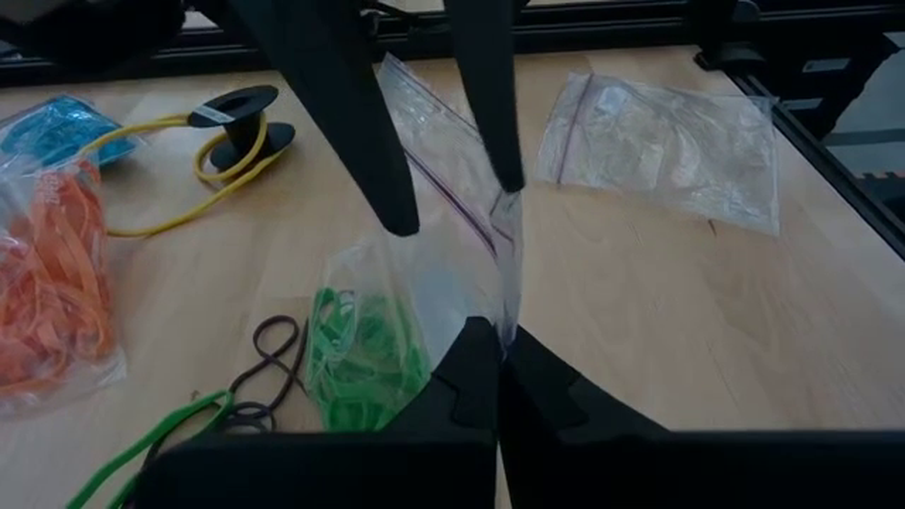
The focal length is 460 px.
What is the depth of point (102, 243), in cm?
27.1
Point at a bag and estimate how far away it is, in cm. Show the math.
Position in the image: (668, 146)
Edge pixels: (552, 115), (775, 167)
Size in the image = sqrt((775 - 552)^2 + (167 - 115)^2) = 229 px
Real size ≈ 16.4 cm
Depth = focal length * real size / size in the image = 460 * 16.4 / 229 = 32.9 cm
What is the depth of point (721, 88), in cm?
39.7
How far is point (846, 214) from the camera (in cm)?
28.7
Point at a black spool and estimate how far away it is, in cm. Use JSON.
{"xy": [231, 112], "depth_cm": 32.4}
